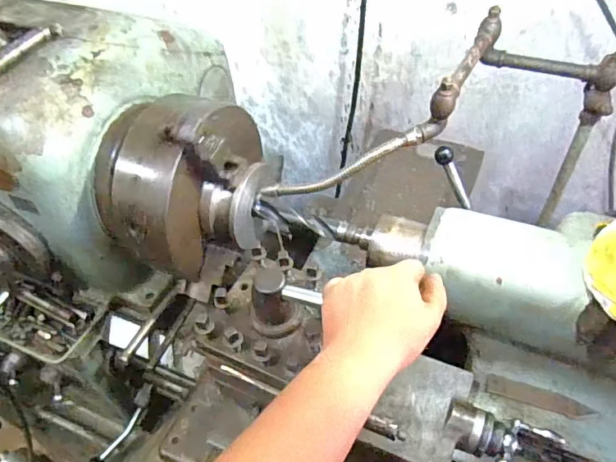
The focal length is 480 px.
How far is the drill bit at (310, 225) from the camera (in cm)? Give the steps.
Opposite edges: (252, 210), (369, 245)
True size ~ 16.7 cm
Apparent size = sqrt((369 - 252)**2 + (245 - 210)**2) = 122 px
Distance from the camera = focal length * true size / apparent size = 480 * 16.7 / 122 = 65.7 cm
